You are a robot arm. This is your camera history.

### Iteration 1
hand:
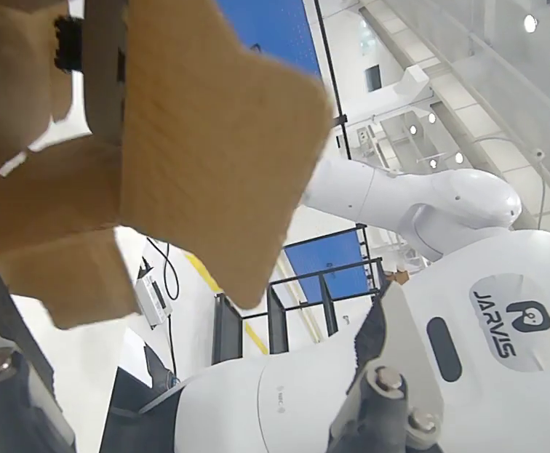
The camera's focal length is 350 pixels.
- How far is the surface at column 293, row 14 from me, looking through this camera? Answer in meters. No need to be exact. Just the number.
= 2.8
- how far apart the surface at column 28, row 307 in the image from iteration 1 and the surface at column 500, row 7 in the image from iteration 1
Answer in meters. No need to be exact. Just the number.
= 5.5
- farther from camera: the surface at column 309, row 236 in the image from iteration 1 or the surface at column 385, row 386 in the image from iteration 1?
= surface at column 309, row 236 in the image from iteration 1

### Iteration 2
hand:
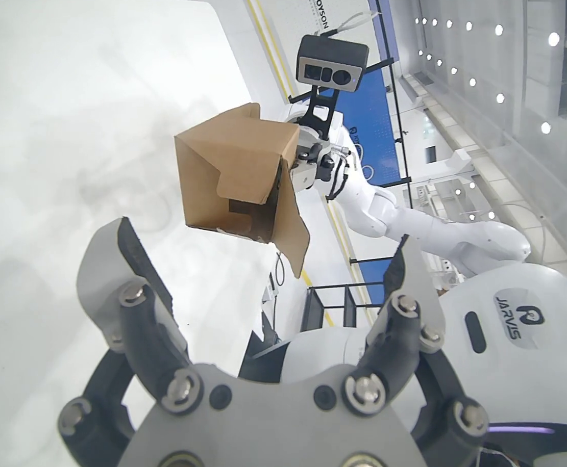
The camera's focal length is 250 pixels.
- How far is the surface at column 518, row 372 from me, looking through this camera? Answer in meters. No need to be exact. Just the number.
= 0.3
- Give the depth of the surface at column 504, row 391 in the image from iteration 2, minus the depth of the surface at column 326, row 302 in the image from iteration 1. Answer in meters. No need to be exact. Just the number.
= -1.9

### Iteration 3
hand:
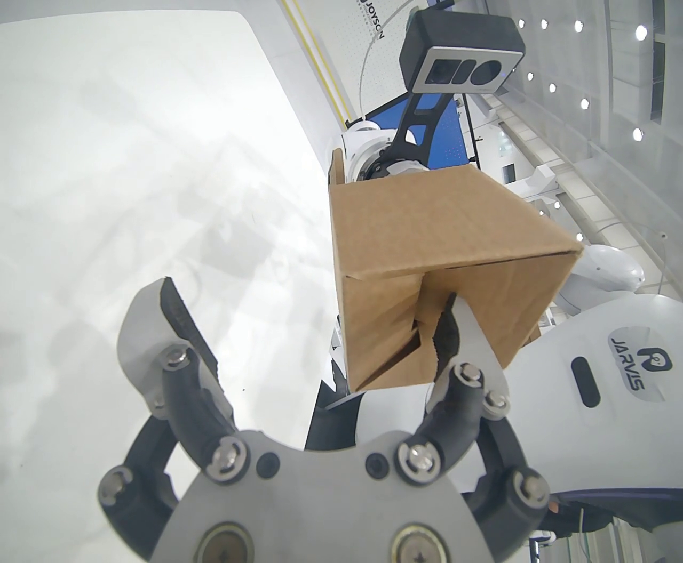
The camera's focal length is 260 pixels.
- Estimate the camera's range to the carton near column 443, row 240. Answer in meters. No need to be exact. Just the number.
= 0.1

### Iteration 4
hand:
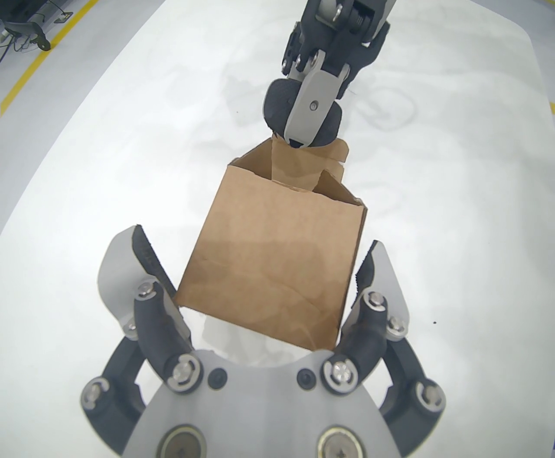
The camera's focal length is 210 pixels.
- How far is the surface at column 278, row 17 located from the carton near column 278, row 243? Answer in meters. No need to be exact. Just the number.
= 0.3
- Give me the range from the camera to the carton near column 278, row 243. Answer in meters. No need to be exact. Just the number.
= 0.1
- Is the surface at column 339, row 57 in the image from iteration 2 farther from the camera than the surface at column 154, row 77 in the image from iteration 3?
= no

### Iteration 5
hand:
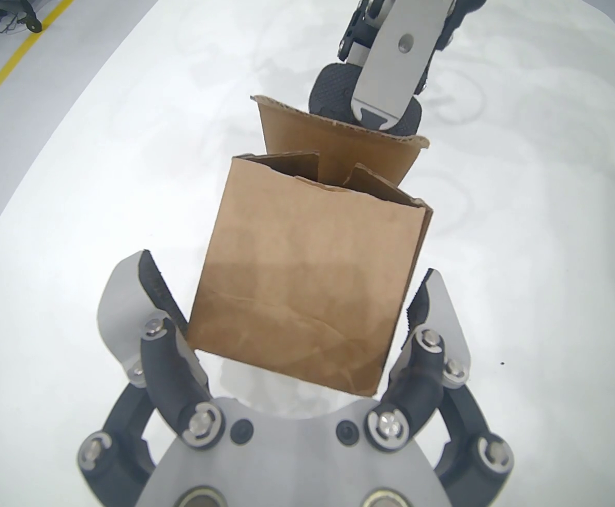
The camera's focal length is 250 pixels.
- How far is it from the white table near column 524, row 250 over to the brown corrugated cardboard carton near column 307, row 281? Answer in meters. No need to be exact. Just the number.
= 0.2
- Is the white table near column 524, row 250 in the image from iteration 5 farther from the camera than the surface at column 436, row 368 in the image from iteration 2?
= yes

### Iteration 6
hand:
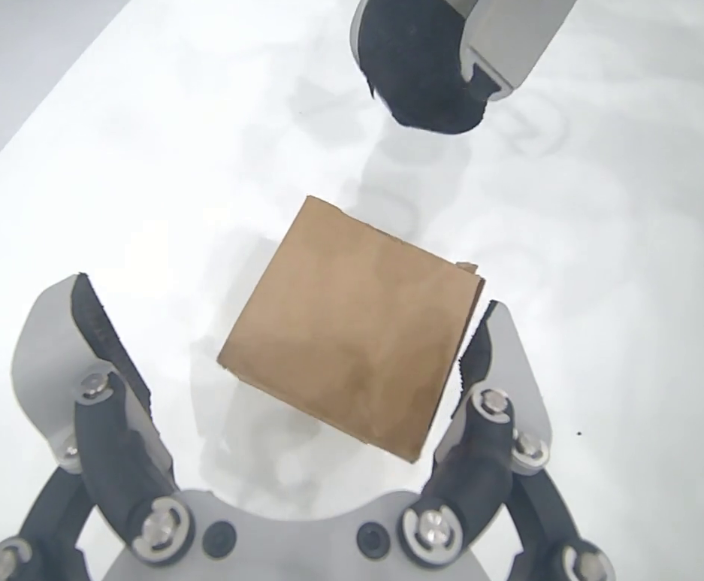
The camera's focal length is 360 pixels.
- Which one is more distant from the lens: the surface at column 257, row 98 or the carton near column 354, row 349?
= surface at column 257, row 98
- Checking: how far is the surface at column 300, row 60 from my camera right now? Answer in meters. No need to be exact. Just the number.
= 0.3
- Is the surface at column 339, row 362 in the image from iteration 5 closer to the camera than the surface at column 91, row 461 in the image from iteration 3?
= yes
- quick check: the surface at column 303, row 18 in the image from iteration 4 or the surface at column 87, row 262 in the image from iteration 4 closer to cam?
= surface at column 303, row 18 in the image from iteration 4
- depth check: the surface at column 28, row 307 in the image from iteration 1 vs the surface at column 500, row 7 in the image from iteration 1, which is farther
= surface at column 500, row 7 in the image from iteration 1
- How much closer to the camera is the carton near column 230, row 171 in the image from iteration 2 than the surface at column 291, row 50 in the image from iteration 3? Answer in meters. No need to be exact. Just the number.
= 1.8
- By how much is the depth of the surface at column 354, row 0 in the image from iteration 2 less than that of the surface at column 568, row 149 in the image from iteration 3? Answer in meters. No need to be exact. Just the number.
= 2.0
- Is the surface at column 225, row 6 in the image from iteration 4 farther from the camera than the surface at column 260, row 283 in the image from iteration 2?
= no
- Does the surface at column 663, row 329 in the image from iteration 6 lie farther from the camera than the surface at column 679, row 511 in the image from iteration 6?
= yes
